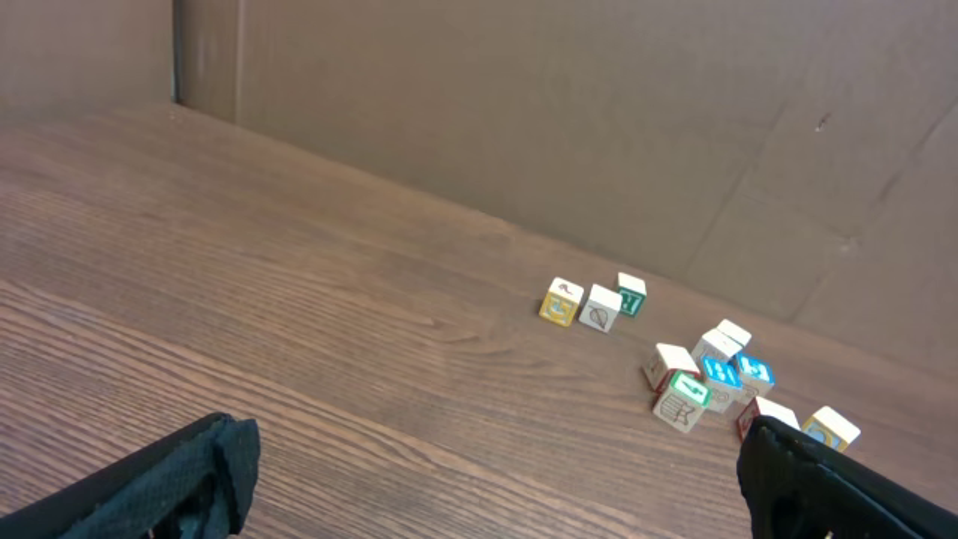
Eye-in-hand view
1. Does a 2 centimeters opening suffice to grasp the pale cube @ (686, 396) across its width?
Nope.
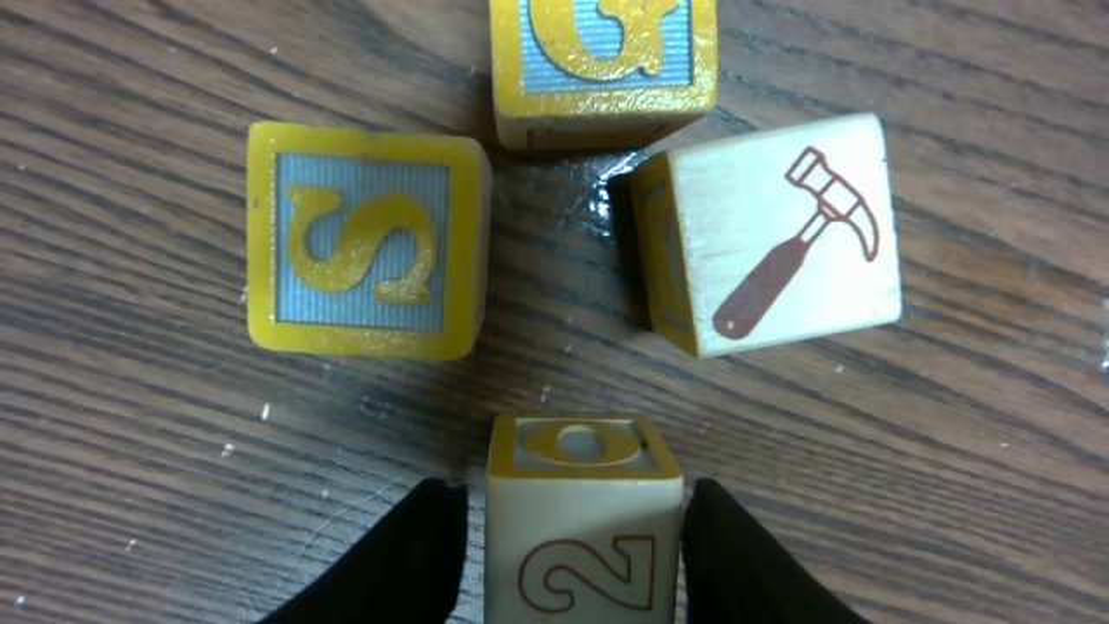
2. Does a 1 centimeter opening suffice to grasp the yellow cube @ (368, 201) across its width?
Nope.
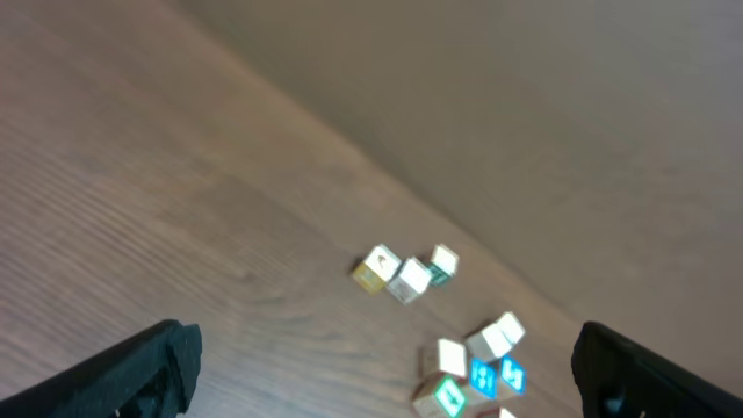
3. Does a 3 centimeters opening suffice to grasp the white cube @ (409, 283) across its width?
Nope.
